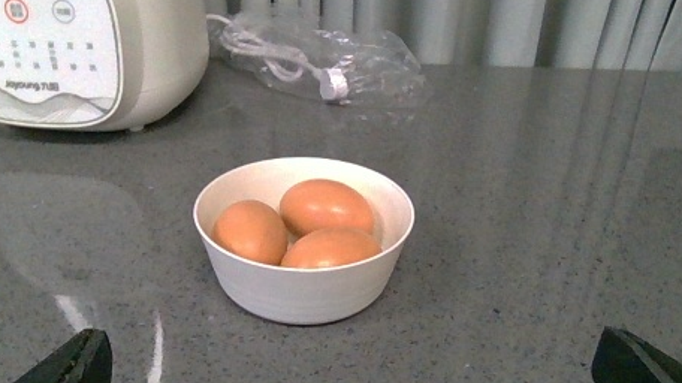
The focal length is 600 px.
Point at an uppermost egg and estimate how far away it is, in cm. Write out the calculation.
Position in the image: (316, 204)
Edges: (280, 207), (370, 205)
Size in pixels = √((370 − 280)² + (207 − 205)²) = 90 px
True size ≈ 5.3 cm
Distance from the camera = focal length × true size ÷ size in pixels = 600 × 5.3 ÷ 90 = 35.3 cm
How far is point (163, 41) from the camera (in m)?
0.487
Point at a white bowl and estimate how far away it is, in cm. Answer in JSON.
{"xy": [286, 295], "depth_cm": 29.2}
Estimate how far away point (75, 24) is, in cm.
44.2
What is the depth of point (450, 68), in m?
0.704
